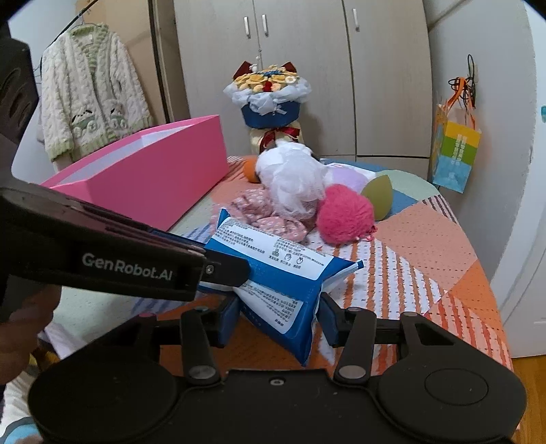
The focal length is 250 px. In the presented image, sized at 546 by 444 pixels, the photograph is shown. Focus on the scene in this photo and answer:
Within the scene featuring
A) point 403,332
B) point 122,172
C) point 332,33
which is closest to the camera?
point 403,332

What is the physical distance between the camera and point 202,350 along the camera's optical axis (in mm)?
67

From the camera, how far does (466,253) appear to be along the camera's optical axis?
0.700ft

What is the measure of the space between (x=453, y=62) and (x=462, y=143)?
40.0cm

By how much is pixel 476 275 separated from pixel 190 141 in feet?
1.252

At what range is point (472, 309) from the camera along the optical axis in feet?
0.509

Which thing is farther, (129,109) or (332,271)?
(129,109)

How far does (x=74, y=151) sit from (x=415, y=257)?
3.882 ft

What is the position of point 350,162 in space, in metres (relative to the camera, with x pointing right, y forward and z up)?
(0.149, 0.478, 0.157)

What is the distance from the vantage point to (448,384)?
0.044 m

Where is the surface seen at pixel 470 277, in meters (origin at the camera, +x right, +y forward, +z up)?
(0.182, 0.185, -0.034)

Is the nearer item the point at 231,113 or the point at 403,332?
the point at 403,332

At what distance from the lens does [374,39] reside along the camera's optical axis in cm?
69.8

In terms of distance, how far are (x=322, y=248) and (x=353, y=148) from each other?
878mm

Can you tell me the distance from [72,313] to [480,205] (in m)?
0.870

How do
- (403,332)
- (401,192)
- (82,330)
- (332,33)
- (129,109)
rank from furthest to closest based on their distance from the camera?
(129,109), (332,33), (401,192), (82,330), (403,332)

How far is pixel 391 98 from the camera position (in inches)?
32.44

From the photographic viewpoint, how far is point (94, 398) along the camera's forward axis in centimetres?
3.9

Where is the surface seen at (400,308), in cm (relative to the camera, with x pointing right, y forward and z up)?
(9.3, 16.9, -5.0)

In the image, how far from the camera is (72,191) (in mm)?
188

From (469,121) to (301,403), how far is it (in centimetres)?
78.3

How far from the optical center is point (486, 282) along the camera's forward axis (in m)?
0.177

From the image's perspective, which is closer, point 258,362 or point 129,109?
point 258,362
